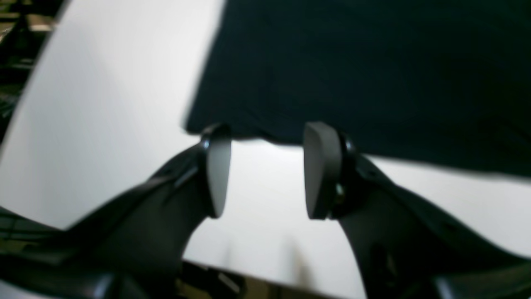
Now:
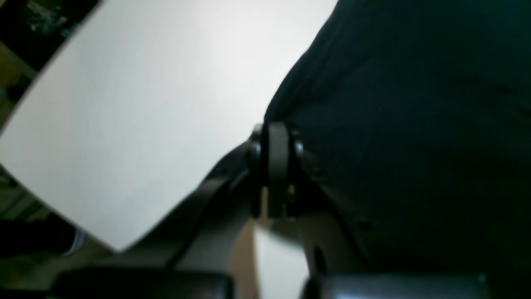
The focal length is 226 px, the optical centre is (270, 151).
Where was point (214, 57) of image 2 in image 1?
[124, 73]
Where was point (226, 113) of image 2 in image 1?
[142, 110]
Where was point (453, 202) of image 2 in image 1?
[314, 113]
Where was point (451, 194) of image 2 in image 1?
[311, 108]
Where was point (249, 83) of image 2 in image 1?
[153, 83]
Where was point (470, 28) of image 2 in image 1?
out of view
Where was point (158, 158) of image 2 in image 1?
[101, 159]
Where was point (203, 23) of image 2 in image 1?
[111, 52]
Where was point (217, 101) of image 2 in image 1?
[133, 105]
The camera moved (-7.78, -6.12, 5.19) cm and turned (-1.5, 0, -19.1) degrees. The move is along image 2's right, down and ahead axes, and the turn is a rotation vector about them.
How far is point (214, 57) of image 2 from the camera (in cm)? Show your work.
Same point in image 1: (124, 73)
Lens distortion: small
Corrected for the turn = (124, 73) rotated by (1.5, 0, 19.1) degrees = (157, 22)
Disparity in x = 157 - 214 = -57 px
Pixels from centre = 157 - 270 = -113 px
Depth = (focal length * move right - pixels from centre * move ahead) / disparity = (226 * (-7.78) - (-113) * 5.19) / (-57) = (-1758.28 - (-586.47)) / (-57) = -1171.81 / (-57) = 20.6 cm
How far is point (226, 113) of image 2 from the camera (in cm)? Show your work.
Same point in image 1: (142, 110)
Lens distortion: small
Corrected for the turn = (142, 110) rotated by (1.5, 0, 19.1) degrees = (163, 64)
Disparity in x = 163 - 226 = -63 px
Pixels from centre = 163 - 270 = -107 px
Depth = (focal length * move right - pixels from centre * move ahead) / disparity = (226 * (-7.78) - (-107) * 5.19) / (-63) = (-1758.28 - (-555.33)) / (-63) = -1202.95 / (-63) = 19.1 cm
